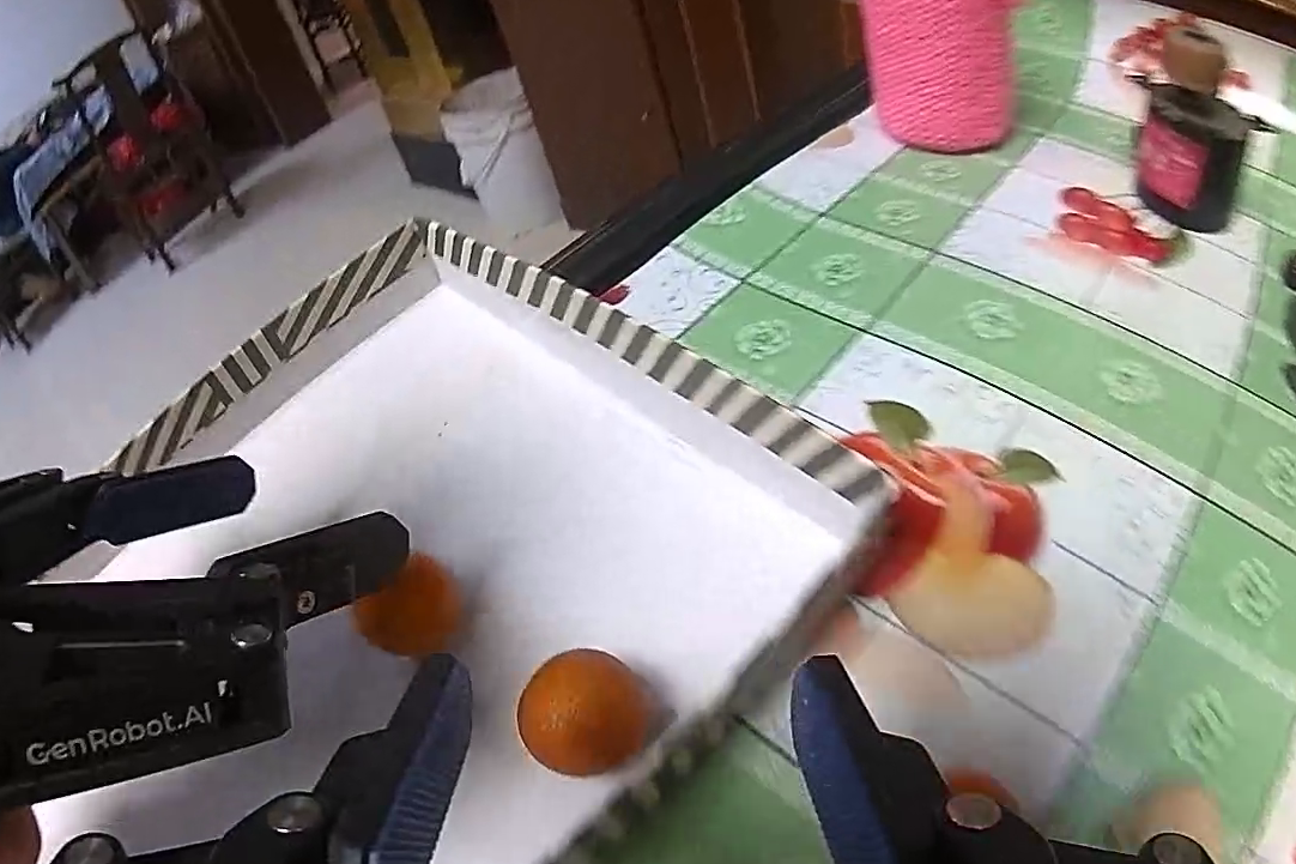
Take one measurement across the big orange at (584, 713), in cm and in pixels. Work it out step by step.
Physical span ≈ 3.1 cm
Edge pixels: (538, 761), (629, 669)
Apparent span = sqrt((629 - 538)^2 + (761 - 669)^2) = 129 px
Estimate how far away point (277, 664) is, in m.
0.11
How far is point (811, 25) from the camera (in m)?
1.12
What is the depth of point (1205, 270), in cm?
23.9
